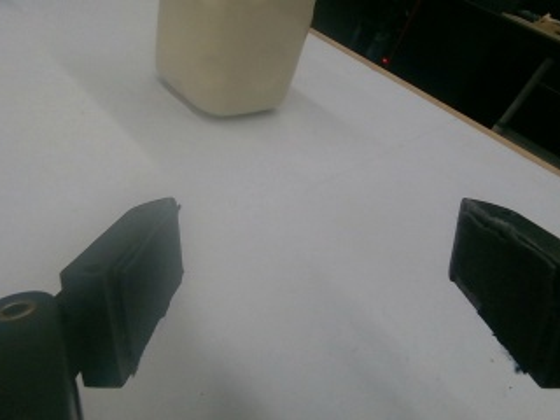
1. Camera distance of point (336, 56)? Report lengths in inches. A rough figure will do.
18 in
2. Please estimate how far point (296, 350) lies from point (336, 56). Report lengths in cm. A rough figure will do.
41 cm
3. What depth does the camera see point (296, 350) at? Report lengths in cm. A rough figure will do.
15 cm
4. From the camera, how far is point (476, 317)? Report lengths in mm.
189 mm
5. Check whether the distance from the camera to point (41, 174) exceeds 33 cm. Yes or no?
no
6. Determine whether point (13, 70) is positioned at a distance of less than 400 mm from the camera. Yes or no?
yes
